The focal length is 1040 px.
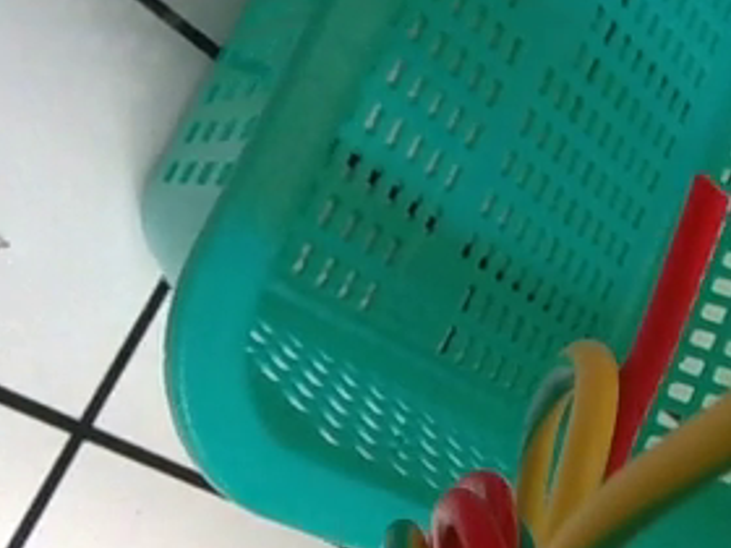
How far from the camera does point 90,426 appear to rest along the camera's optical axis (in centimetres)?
26.9

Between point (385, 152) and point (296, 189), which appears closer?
point (296, 189)

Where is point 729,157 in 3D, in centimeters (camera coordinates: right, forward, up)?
(14.0, 38.5, 4.5)

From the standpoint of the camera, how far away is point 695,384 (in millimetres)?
360

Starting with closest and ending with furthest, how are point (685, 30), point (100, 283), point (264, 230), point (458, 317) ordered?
point (264, 230) < point (100, 283) < point (458, 317) < point (685, 30)

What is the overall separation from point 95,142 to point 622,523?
0.213m

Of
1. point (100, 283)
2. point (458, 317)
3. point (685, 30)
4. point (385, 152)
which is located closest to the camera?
point (100, 283)

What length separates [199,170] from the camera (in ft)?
0.754

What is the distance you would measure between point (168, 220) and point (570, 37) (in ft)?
0.534

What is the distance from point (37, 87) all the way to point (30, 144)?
1.3cm

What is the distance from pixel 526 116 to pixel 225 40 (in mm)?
111

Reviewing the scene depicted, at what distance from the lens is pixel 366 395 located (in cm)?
27.3

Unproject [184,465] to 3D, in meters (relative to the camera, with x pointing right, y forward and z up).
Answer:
(-0.049, 0.288, -0.052)

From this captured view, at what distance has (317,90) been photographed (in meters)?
0.167

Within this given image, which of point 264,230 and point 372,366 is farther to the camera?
point 372,366

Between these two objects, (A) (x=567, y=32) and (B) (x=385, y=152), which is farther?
(A) (x=567, y=32)

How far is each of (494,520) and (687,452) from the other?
0.023 metres

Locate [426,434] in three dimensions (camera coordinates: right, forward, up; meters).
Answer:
(0.017, 0.272, -0.042)

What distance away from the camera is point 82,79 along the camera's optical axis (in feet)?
0.827

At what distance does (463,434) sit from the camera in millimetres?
307

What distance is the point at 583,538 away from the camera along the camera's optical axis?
0.067 meters

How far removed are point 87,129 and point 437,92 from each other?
10.6 cm

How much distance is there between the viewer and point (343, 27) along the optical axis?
168mm
